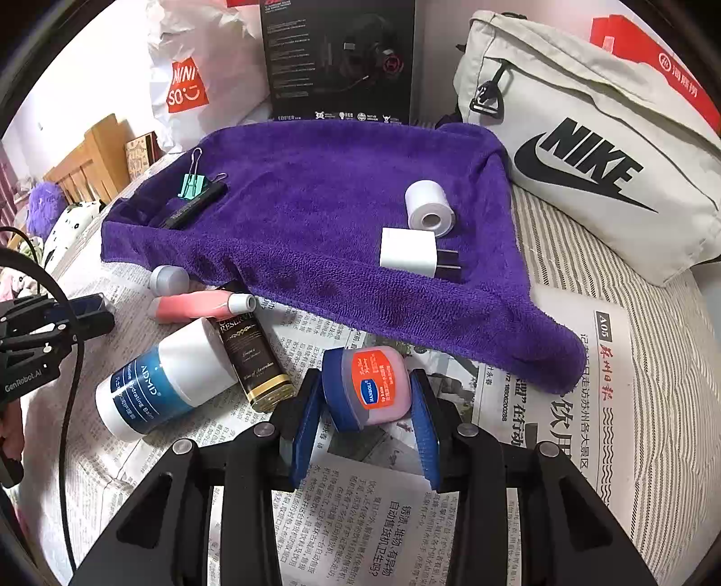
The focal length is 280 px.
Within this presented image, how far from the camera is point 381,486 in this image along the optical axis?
0.320 ft

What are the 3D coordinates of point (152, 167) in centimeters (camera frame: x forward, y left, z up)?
(32.9, 37.3, 24.1)

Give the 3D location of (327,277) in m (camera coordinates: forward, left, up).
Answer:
(0.123, 0.017, 0.013)

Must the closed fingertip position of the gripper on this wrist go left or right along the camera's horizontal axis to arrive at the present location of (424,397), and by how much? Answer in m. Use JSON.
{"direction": "right", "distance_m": 0.020}

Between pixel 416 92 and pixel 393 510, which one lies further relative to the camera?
pixel 416 92

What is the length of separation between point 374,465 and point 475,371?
6.6 centimetres

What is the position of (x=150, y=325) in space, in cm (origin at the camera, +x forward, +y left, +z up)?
(14.6, 14.7, -1.3)

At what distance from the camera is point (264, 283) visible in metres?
0.142

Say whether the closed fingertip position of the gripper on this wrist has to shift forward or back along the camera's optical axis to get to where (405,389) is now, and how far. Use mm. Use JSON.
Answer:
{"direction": "back", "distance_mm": 22}

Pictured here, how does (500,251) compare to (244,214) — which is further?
(244,214)

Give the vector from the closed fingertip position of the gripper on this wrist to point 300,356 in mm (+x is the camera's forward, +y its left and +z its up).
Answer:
(6, 34, 11)

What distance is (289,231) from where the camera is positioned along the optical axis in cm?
18.4

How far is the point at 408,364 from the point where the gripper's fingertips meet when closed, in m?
0.021

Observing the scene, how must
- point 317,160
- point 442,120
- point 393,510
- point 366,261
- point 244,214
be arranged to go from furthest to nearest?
point 442,120
point 317,160
point 244,214
point 366,261
point 393,510

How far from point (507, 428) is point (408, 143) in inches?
10.03

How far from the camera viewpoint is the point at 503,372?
126 mm

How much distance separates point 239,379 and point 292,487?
0.070 m

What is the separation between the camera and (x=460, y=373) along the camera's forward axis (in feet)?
0.420

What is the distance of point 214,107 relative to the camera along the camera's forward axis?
0.275m

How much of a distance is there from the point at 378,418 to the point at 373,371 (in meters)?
0.021

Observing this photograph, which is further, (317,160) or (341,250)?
(317,160)

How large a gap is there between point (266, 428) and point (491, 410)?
0.099 meters

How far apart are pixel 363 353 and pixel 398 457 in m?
0.048

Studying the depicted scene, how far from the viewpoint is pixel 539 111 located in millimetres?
164

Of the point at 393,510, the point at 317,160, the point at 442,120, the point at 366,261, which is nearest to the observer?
the point at 393,510

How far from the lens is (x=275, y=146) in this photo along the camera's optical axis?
0.878 ft

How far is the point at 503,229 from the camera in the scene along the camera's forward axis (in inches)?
5.50
